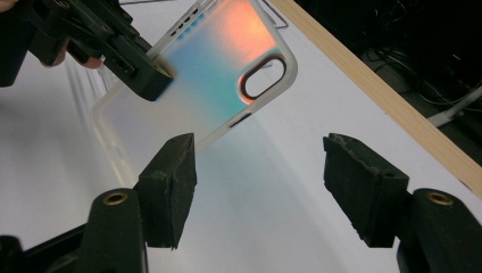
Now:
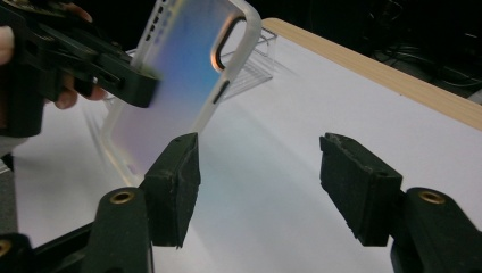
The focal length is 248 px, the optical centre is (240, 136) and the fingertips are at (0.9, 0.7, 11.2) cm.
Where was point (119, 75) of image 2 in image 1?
[134, 64]
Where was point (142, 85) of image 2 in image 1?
[155, 80]
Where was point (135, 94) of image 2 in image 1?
[145, 87]
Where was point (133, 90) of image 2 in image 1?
[145, 83]
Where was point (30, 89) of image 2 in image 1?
[17, 41]
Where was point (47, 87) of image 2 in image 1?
[42, 48]
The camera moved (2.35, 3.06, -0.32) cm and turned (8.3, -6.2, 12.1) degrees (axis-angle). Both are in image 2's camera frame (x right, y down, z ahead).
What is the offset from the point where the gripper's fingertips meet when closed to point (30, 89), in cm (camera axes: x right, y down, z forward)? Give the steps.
Match in image 1: (17, 41)
Lens distortion: small
With the camera's turn undone = (17, 41) rotated by (-8.3, 6.2, -12.1) degrees = (57, 126)
Parallax in y = 126 - 89 = 37 px
Pixels from centre = 126 - 136 = -10 px
Depth = (focal length * move down - pixels from centre * move ahead) / parallax = (248 * 3.06 - (-10) * (-0.32)) / 37 = (758.88 - 3.2) / 37 = 755.68 / 37 = 20.4 cm
Right of the camera ≈ -17.5 cm
Down from the camera ≈ -3.9 cm
Offset = (right, down, depth) - fingertips = (-17.5, -3.9, 20.4) - (0.9, 0.7, 11.2) = (-18.4, -4.6, 9.2) cm
Is that point where the fingertips would close? no
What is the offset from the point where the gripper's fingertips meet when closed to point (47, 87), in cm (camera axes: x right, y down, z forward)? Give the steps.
Match in image 1: (42, 48)
Lens distortion: small
With the camera's turn undone = (42, 48) rotated by (-8.3, 6.2, -12.1) degrees = (78, 127)
Parallax in y = 127 - 87 = 40 px
Pixels from centre = 127 - 136 = -9 px
Depth = (focal length * move down - pixels from centre * move ahead) / parallax = (248 * 3.06 - (-9) * (-0.32)) / 40 = (758.88 - 2.88) / 40 = 756 / 40 = 18.9 cm
Right of the camera ≈ -14.9 cm
Down from the camera ≈ -3.8 cm
Offset = (right, down, depth) - fingertips = (-14.9, -3.8, 18.9) - (0.9, 0.7, 11.2) = (-15.8, -4.5, 7.7) cm
Is that point where the fingertips would close? no
